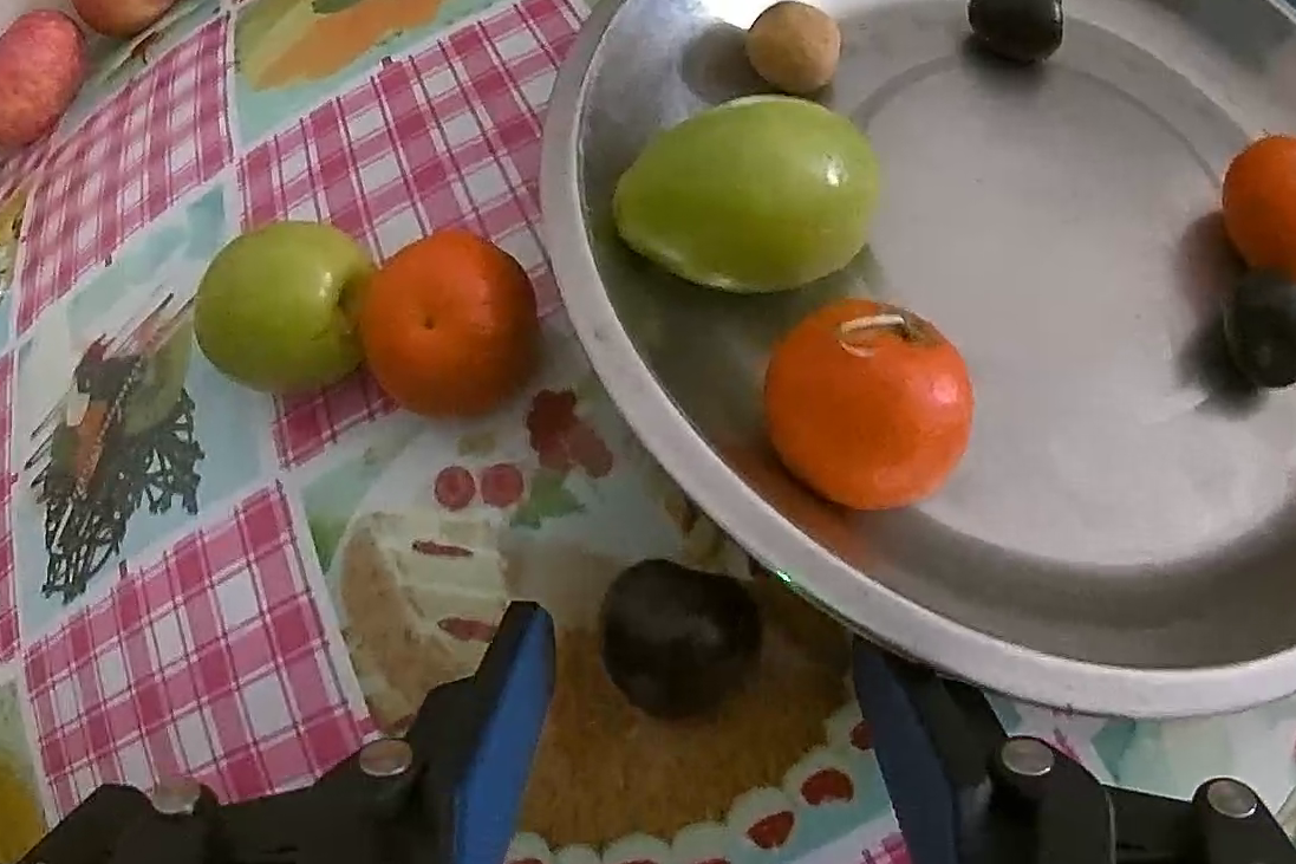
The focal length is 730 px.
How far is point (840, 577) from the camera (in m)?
0.099
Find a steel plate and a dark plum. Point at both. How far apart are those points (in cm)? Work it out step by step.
Steel plate: at (1113, 637), depth ≈ 10.3 cm
Dark plum: at (681, 635), depth ≈ 11.6 cm
Offset across the image ≈ 7.2 cm
Depth offset = 11.6 - 10.3 = 1.3 cm
Straight-line distance = √(offset across the image² + depth offset²) = √(7.2² + 1.3²) = 7.3 cm
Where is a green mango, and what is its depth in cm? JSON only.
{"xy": [748, 193], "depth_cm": 12.4}
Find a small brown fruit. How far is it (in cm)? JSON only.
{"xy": [793, 45], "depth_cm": 16.1}
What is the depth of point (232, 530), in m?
0.149
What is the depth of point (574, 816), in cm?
12.0
